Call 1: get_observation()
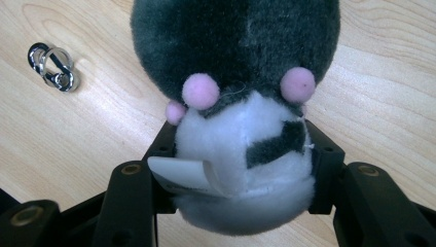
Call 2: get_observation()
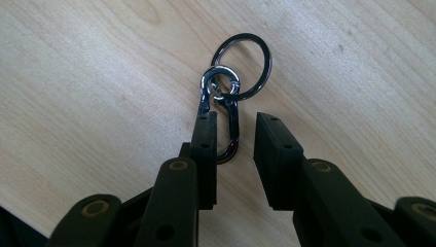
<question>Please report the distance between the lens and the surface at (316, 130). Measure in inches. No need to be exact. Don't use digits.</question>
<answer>four inches</answer>
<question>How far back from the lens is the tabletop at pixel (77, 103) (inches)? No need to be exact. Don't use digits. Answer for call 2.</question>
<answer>four inches</answer>
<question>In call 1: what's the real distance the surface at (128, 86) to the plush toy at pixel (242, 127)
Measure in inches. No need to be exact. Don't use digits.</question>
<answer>five inches</answer>
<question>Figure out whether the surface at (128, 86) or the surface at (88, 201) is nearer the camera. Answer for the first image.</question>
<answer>the surface at (88, 201)</answer>
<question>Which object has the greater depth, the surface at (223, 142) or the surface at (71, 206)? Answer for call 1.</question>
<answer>the surface at (71, 206)</answer>
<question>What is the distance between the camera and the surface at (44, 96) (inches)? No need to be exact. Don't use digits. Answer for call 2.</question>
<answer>four inches</answer>
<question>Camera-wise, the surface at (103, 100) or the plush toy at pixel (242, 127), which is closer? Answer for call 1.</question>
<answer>the plush toy at pixel (242, 127)</answer>
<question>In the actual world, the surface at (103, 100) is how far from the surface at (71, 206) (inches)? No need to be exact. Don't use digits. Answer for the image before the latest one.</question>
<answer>four inches</answer>
